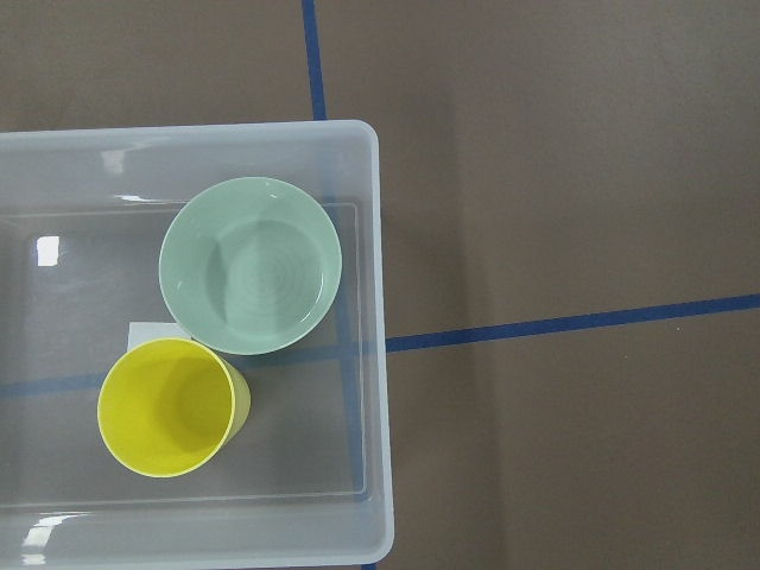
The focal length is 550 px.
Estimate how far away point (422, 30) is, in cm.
44.5
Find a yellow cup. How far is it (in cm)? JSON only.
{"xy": [166, 405], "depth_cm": 37.3}
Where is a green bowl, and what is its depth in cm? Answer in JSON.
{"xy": [249, 265], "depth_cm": 40.7}
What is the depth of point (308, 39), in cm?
44.3
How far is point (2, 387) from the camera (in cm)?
39.0
